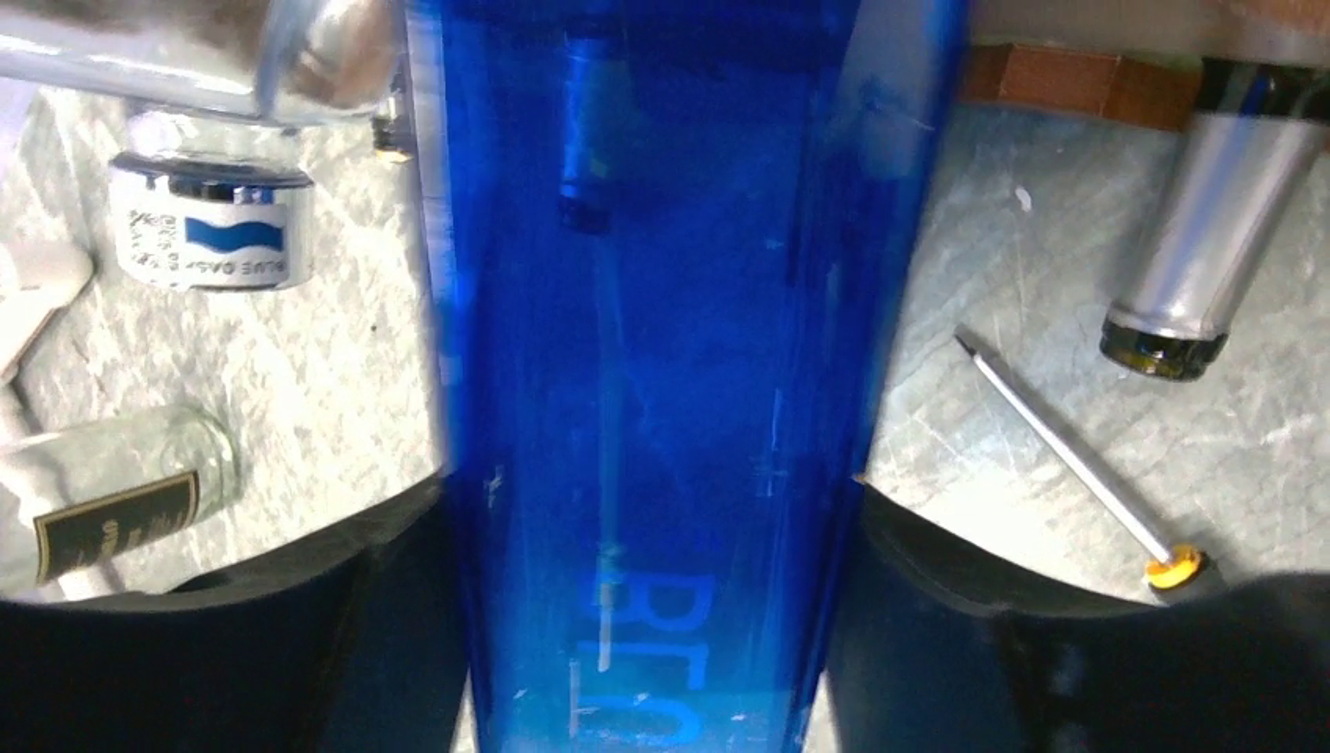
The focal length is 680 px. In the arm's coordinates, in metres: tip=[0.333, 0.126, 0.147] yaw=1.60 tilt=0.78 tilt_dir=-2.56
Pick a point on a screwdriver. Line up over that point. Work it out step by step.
Screwdriver: pixel (1184, 571)
Spot straight below the gripper: (824, 352)
Error right in the picture ≈ 0.122 m
Error up in the picture ≈ -0.058 m
Picture right, in the arm's axes = (cos(yaw), sin(yaw)) = (cos(1.60), sin(1.60)) = (-0.029, 1.000)
Picture up, in the arm's axes = (-sin(yaw), cos(yaw)) = (-1.000, -0.029)
Move = error right × picture right + error up × picture up = 0.122 × (-0.029, 1.000) + (-0.058) × (-1.000, -0.029) = (0.054, 0.124) m
Goal = tip + move = (0.333, 0.126) + (0.054, 0.124) = (0.387, 0.250) m
Length of the move = √(0.054² + 0.124²) = 0.135 m
Already lined up (within 0.02 m)? 0.135 ≥ 0.02, so no
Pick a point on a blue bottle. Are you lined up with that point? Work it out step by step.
Blue bottle: pixel (695, 140)
Spot straight below the gripper: (824, 352)
Error right in the picture ≈ 0.035 m (as if seen from straight overhead; perspective puts the point's pixel left of the landing spot)
Error up in the picture ≈ 0.061 m
Picture right, in the arm's axes = (cos(yaw), sin(yaw)) = (cos(1.60), sin(1.60)) = (-0.029, 1.000)
Picture up, in the arm's axes = (-sin(yaw), cos(yaw)) = (-1.000, -0.029)
Move = error right × picture right + error up × picture up = 0.035 × (-0.029, 1.000) + 0.061 × (-1.000, -0.029) = (-0.062, 0.033) m
Goal = tip + move = (0.333, 0.126) + (-0.062, 0.033) = (0.271, 0.159) m
Length of the move = √((-0.062)² + 0.033²) = 0.070 m
Lined up (within 0.02 m)? 0.070 ≥ 0.02, so no
